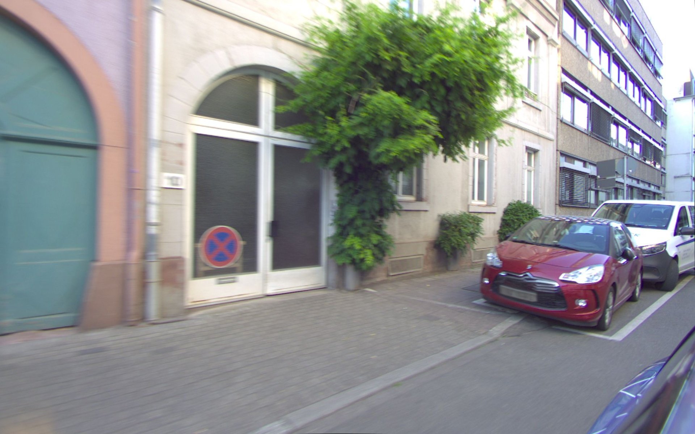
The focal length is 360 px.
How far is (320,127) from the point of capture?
18.0ft

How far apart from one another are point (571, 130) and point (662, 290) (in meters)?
8.45

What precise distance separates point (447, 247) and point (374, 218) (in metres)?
2.31

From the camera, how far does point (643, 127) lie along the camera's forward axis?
2199 centimetres

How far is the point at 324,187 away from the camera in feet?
21.4

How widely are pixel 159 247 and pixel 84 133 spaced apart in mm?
1511

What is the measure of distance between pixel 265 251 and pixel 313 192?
1811mm

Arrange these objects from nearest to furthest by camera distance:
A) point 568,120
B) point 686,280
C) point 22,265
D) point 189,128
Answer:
point 22,265
point 189,128
point 686,280
point 568,120

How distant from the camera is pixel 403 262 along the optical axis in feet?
24.7

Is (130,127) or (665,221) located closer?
(130,127)

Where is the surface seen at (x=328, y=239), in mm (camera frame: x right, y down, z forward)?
(-269, 466, 6522)

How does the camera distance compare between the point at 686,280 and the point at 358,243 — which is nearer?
the point at 358,243

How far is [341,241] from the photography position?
6.31 meters

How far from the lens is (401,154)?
4.76 meters

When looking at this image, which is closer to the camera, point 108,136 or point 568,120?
point 108,136

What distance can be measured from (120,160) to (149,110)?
69 cm

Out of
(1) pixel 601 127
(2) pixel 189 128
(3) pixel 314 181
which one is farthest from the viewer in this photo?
(1) pixel 601 127

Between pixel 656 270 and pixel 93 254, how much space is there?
9.68 metres

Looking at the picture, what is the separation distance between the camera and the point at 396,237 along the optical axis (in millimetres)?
7382

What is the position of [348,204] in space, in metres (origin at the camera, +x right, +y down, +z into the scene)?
(0.09, -0.14, 6.10)

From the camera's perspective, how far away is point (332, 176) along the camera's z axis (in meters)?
6.58

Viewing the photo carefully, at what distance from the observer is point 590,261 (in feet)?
15.6

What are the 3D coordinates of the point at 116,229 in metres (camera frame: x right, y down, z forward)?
(-2.66, 0.19, 4.22)
